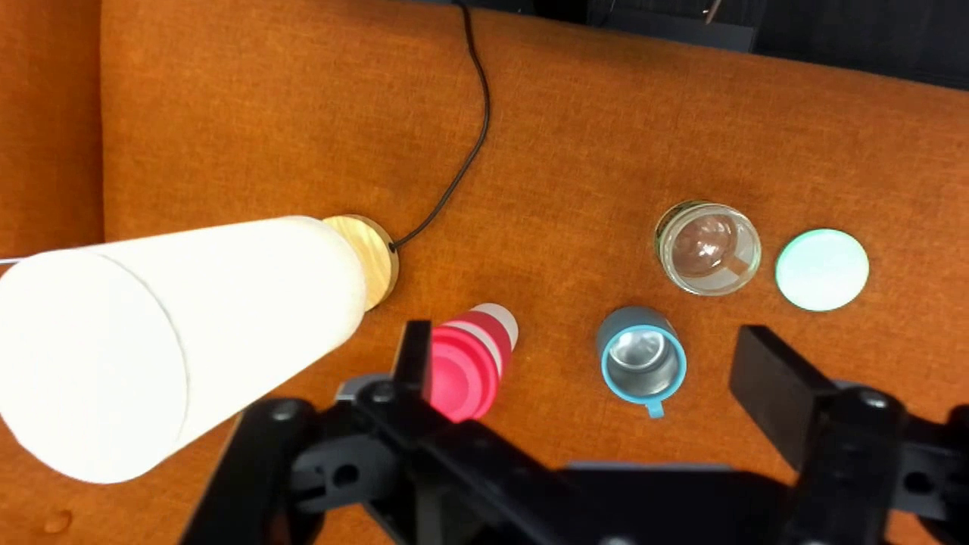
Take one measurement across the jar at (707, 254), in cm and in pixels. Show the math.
Actual size ≈ 8.8 cm
Opposite edges: (700, 295), (716, 203)
Size in pixels = √((716 - 700)² + (295 - 203)²) = 93 px
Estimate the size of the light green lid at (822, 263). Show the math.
Actual size ≈ 8.7 cm
Opposite edges: (822, 228), (822, 311)
Size in pixels = 311 - 228 = 83 px
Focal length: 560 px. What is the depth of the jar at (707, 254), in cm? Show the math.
Distance from the camera = focal length × actual size / size in pixels = 560 × 8.8 / 93 = 53.0 cm
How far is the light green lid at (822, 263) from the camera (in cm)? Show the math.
Distance from the camera = focal length × actual size / size in pixels = 560 × 8.7 / 83 = 58.7 cm
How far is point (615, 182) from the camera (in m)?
0.617
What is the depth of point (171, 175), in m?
0.742
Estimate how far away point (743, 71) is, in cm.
58.4
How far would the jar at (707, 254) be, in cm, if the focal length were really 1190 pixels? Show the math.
Distance from the camera = focal length × actual size / size in pixels = 1190 × 8.8 / 93 = 112.6 cm
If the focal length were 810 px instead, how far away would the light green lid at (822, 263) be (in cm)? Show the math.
Distance from the camera = focal length × actual size / size in pixels = 810 × 8.7 / 83 = 84.9 cm
